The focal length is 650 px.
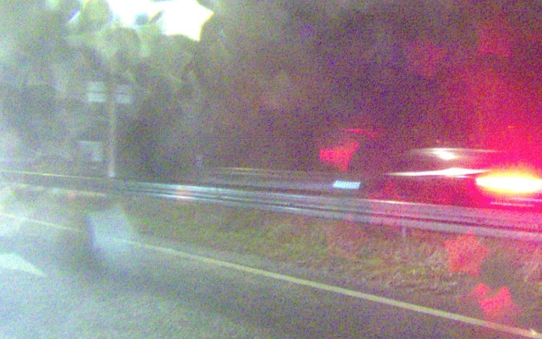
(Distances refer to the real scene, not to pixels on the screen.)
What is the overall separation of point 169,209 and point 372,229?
4845 mm

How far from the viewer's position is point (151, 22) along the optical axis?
5323cm

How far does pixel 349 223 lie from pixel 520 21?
19844mm

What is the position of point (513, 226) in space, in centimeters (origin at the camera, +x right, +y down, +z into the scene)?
(253, 59, 653)

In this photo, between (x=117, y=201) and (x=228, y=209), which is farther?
(x=117, y=201)

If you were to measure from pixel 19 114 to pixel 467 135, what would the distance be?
44450 millimetres

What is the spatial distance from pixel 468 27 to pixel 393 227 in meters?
16.3

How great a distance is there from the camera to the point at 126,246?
10023 millimetres

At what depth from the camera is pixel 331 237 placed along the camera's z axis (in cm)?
874

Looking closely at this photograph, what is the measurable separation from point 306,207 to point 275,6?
32.0m

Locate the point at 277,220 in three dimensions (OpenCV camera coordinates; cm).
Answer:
(12, 78, 1038)

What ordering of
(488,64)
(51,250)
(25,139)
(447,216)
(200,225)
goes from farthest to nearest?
(25,139) > (488,64) > (200,225) > (51,250) > (447,216)

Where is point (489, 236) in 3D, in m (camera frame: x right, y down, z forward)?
(2.43, 0.74, 6.99)

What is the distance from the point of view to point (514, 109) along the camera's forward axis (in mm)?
22928

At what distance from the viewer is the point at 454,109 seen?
23706 millimetres

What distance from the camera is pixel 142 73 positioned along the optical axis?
5116 cm

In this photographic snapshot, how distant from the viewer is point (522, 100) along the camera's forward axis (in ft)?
74.3

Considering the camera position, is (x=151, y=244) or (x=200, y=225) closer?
(x=151, y=244)

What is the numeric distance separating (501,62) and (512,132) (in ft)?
10.8

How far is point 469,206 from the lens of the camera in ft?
25.6

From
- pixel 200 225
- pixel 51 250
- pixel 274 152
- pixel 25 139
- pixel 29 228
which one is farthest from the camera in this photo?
pixel 25 139

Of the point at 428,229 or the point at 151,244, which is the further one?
the point at 151,244

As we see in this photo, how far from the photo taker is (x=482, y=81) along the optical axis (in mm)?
24870
